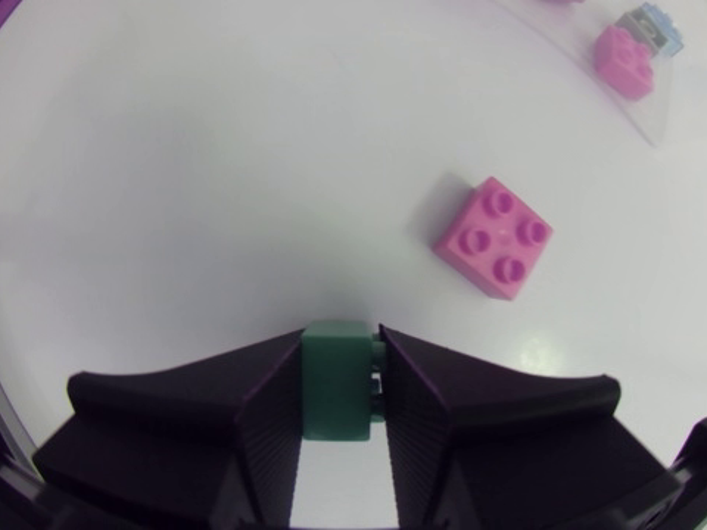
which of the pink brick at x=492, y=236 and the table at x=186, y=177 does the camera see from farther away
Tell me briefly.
The table is the more distant one.

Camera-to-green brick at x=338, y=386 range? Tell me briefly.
It's roughly 8.9 cm from the lens.

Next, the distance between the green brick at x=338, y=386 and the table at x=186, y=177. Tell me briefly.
Looks like 10.4 cm.

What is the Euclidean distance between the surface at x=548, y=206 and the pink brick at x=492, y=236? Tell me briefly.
It's about 4.6 cm.

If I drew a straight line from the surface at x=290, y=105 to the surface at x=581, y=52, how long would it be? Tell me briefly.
Estimated: 16.4 cm.

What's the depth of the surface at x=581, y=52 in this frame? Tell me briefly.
About 12.7 cm.

